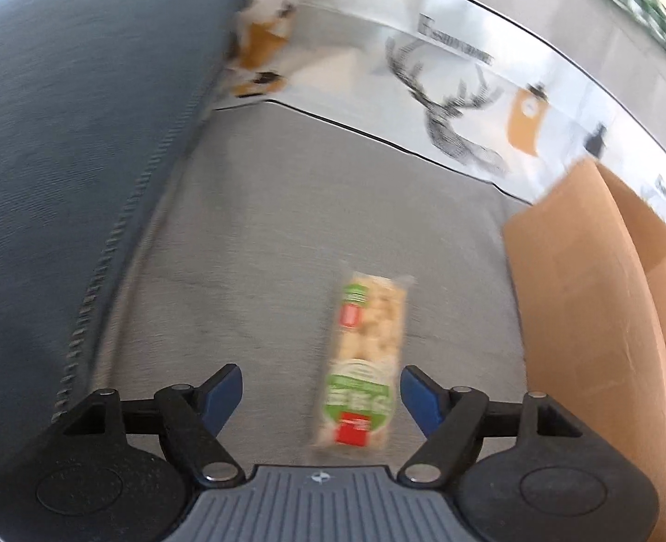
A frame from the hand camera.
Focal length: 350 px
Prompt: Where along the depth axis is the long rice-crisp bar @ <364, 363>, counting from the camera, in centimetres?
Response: 18.4

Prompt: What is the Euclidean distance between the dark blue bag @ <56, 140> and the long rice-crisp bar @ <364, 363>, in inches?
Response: 7.2

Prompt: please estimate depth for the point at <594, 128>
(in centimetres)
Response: 44.4

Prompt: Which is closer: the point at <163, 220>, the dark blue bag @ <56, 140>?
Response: dark blue bag @ <56, 140>

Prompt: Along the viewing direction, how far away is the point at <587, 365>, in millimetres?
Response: 195

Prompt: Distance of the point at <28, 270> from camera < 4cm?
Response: no

